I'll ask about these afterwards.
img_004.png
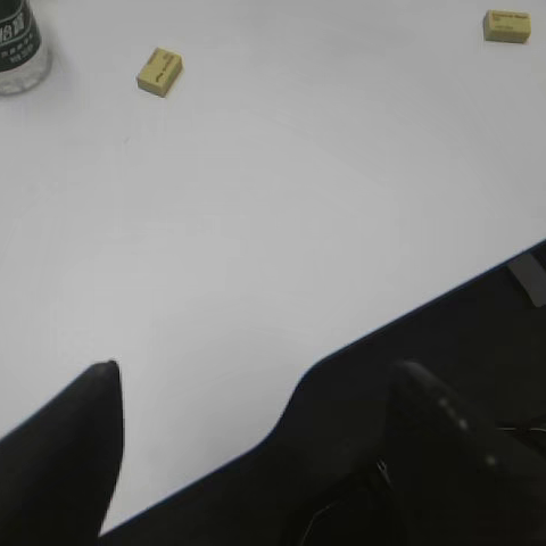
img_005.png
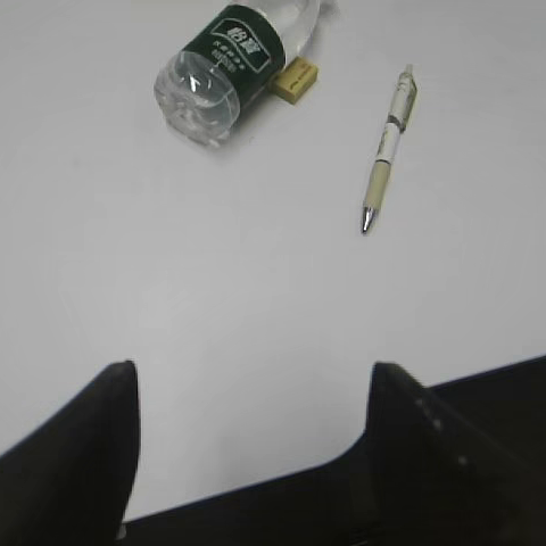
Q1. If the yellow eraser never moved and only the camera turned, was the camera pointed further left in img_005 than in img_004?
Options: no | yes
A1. yes

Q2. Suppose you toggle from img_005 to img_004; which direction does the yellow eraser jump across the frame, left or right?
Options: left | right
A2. left

